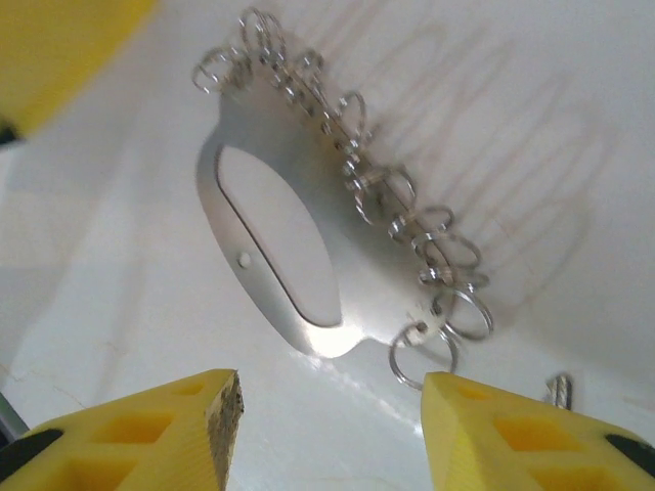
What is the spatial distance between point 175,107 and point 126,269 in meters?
0.098

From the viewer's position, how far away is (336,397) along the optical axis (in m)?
0.168

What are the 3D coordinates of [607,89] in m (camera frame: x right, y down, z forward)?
(0.087, -0.048, 0.123)

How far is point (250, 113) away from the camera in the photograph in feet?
0.626

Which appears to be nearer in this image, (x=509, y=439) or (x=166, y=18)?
(x=509, y=439)

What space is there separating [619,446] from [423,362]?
90 millimetres

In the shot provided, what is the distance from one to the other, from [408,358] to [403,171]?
71mm

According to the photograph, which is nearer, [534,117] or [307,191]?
[534,117]

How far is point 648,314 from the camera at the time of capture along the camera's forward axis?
0.118 m

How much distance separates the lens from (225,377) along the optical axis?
8.5 centimetres

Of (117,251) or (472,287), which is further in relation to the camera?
(117,251)

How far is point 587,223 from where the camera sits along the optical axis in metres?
0.125

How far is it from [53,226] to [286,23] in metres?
0.213

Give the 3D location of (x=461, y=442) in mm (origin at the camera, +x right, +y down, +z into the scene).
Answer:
(23, 34, 69)

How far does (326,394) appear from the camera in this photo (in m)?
0.170

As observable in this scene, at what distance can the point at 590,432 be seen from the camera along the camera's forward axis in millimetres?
65

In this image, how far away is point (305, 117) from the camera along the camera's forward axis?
0.575ft

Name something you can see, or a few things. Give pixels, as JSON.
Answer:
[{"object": "keyring", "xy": [358, 277]}]
